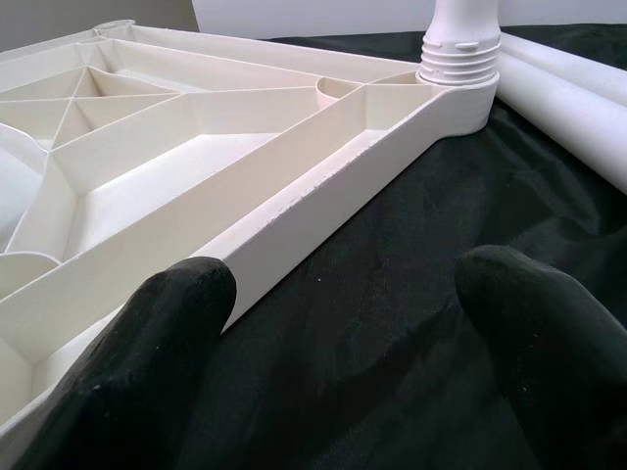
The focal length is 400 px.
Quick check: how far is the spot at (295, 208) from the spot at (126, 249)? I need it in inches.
2.7
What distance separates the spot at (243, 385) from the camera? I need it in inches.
5.2
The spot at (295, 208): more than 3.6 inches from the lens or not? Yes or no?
yes
